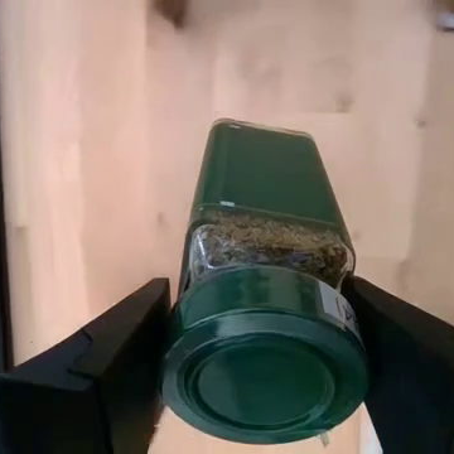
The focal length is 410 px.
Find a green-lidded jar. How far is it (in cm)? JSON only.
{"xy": [266, 370], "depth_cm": 8.1}
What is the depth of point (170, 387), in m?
0.084
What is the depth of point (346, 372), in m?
0.080
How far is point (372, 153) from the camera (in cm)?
27.6
